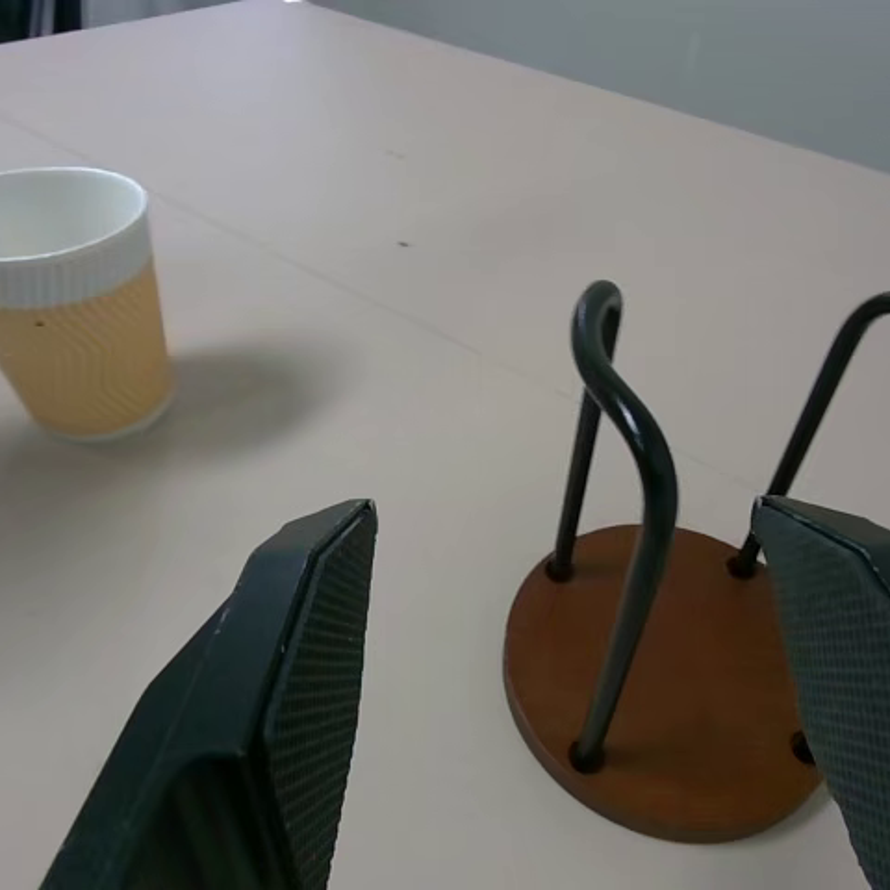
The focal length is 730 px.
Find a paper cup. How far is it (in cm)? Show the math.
Position in the image: (71, 353)
Edge pixels: (22, 172), (58, 433)
Span in the image = √((58 - 22)² + (433 - 172)²) = 263 px
True span ≈ 10.0 cm
Depth = focal length · true span / span in the image = 730 · 10.0 / 263 = 27.8 cm
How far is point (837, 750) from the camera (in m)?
0.079
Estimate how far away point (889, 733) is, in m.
0.069
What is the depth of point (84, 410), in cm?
28.1
